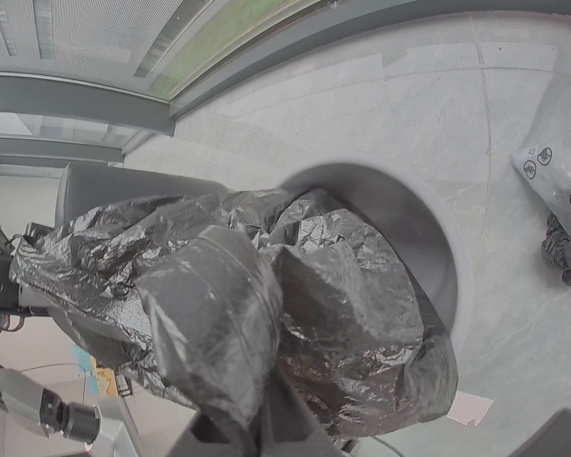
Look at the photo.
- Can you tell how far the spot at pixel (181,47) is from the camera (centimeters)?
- 54.1 centimeters.
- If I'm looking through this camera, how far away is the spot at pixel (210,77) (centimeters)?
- 69.0 centimeters.
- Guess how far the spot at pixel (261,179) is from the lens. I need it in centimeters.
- 58.1 centimeters.
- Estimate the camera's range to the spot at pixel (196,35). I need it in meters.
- 0.495 meters.
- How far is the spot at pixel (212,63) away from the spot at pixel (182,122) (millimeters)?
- 383 millimeters.
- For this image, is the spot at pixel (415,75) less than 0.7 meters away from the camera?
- Yes.
